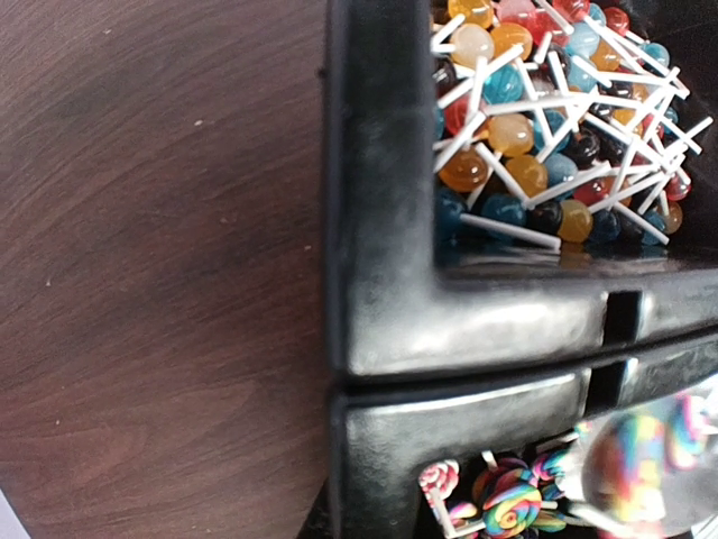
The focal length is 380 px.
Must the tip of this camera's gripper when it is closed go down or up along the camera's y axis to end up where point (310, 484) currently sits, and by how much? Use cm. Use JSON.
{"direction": "down", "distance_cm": 5.7}

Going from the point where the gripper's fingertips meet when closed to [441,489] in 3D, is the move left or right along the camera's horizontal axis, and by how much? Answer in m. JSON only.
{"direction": "right", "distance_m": 0.023}

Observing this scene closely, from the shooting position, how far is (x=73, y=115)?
0.168 m

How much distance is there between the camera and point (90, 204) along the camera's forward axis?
0.171 metres

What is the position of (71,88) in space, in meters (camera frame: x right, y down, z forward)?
(-0.189, -0.122, 0.167)

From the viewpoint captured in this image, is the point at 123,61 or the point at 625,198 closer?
the point at 625,198

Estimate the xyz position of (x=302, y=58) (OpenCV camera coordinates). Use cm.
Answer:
(-3.6, -12.0, 17.9)

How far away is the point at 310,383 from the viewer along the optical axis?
183 mm

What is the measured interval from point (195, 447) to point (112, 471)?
2.61 inches

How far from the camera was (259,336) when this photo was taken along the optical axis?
180 mm

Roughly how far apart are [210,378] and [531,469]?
0.155 meters

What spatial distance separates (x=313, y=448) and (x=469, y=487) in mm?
88

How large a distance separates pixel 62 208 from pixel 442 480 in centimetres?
23.8

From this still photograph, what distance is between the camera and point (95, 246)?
17.2cm

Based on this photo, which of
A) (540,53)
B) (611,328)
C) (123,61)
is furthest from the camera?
(123,61)

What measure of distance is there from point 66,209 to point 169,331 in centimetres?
10.0

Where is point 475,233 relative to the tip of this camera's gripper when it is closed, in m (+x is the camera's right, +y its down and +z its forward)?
(0.031, -0.067, 0.018)

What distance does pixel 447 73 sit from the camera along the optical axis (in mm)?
101

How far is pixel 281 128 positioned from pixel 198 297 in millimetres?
95

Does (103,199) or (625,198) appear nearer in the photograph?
(625,198)

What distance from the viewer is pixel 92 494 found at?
0.172 metres

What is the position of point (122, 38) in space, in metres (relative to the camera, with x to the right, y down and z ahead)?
(-0.154, -0.152, 0.169)

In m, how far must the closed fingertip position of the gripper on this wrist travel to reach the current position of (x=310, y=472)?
0.108

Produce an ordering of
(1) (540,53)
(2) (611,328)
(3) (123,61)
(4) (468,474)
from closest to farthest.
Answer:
(2) (611,328) → (1) (540,53) → (4) (468,474) → (3) (123,61)

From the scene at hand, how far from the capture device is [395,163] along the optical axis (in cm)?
4.6

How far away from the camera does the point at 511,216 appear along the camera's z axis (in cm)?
11.1

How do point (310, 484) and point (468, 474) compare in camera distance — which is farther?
point (310, 484)
